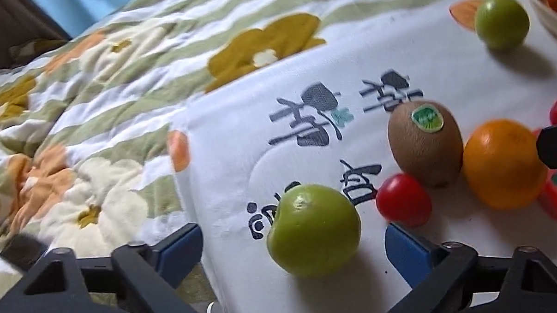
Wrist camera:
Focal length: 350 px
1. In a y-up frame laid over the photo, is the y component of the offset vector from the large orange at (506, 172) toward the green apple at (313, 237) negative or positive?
negative
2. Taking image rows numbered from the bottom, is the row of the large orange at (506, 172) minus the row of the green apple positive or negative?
positive
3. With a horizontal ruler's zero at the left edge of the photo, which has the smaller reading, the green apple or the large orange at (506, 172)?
the green apple
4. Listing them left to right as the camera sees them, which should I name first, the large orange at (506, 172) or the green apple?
the green apple
